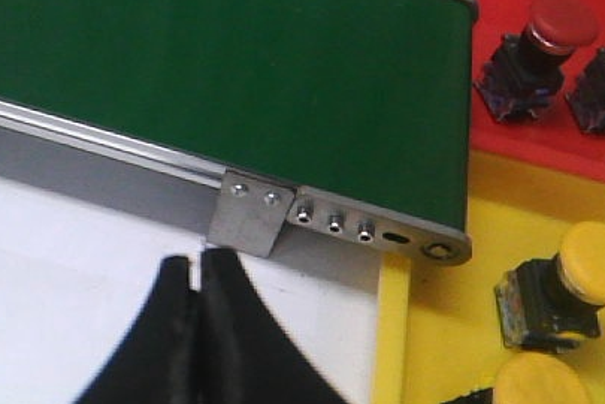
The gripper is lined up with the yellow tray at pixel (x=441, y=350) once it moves 12.0 centimeters to the right and 16.7 centimeters down.
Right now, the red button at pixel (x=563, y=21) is 35.0 centimeters from the gripper tips.
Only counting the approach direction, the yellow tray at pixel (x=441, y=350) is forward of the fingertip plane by 19.7 centimeters.
